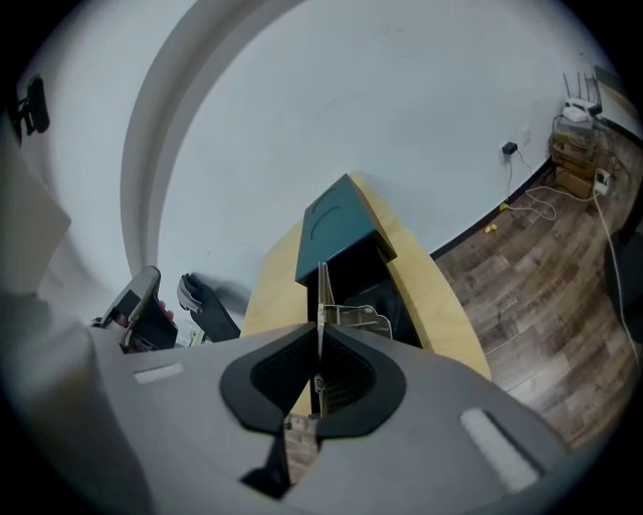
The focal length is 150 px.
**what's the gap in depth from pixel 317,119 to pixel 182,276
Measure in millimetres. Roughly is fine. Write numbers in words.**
Five hundred eight millimetres

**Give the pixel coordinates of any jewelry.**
Not visible

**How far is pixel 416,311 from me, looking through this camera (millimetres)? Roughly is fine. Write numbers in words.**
One hundred sixty-four millimetres

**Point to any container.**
336,221

